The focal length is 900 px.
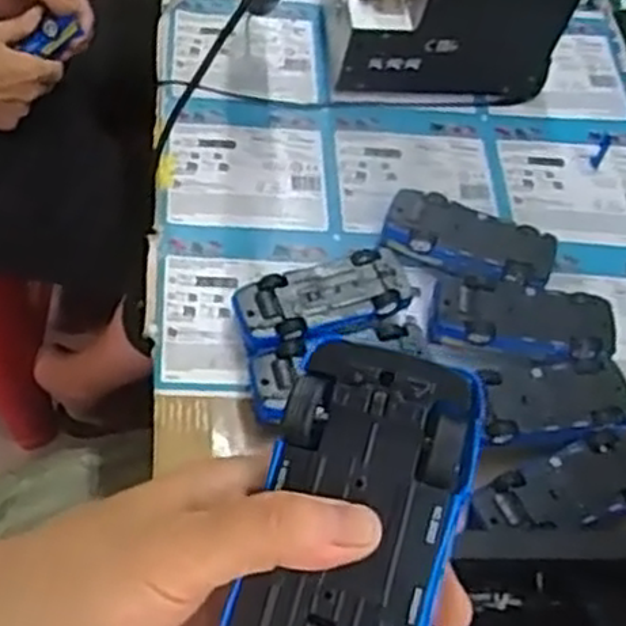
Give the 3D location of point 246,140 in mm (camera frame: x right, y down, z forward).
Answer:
(-59, -152, 784)

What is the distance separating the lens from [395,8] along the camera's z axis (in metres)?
0.79

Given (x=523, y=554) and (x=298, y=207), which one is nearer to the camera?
(x=523, y=554)

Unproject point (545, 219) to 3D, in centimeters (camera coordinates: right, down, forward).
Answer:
(19.9, -8.3, 82.0)

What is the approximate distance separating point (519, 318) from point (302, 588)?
0.49 m

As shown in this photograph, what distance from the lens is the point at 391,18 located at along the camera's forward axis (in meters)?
0.78

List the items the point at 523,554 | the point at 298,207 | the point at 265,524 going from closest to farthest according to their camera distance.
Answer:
the point at 265,524, the point at 523,554, the point at 298,207

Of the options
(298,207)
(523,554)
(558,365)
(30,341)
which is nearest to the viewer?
(523,554)

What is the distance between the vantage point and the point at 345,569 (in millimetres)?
248

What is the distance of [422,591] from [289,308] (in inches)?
17.01

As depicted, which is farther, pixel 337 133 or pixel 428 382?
pixel 337 133

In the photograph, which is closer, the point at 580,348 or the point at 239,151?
the point at 580,348

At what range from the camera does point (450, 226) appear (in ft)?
2.44

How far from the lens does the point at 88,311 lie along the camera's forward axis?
1.23 m

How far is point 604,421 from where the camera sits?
672mm

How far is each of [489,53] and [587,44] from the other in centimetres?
18.3

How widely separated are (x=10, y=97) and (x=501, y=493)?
1.822 ft

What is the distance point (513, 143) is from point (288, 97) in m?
0.21

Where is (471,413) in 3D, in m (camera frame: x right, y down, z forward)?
(0.042, 0.027, 0.258)

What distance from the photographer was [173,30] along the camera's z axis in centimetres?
83.6

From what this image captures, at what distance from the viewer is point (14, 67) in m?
0.81

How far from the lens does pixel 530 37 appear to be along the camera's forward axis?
2.671 feet

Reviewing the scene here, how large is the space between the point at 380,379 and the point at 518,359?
448 millimetres
